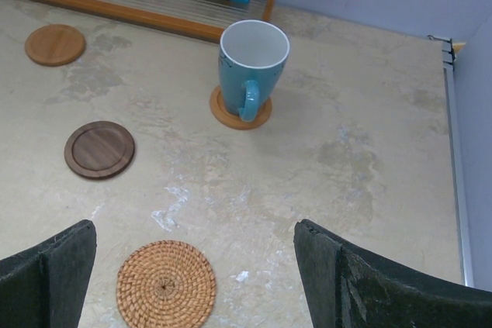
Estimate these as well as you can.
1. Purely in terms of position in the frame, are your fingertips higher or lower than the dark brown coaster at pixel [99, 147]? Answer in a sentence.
The fingertips are lower in the frame.
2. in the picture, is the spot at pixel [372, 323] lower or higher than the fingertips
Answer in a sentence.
In the picture, the spot at pixel [372, 323] appears lower than the fingertips.
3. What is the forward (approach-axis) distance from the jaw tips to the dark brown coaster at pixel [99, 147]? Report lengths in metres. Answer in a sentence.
The forward offset of the dark brown coaster at pixel [99, 147] from the gripper's fingertips along the tool axis is 0.237 m.
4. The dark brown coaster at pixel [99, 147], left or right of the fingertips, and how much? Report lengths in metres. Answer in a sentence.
For the fingers to line up with the dark brown coaster at pixel [99, 147], the hand should shift 0.127 m to the left.
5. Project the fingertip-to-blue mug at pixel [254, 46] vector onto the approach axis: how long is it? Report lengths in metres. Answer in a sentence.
The remaining forward travel before the fingers are even with the blue mug at pixel [254, 46] is 0.327 m.
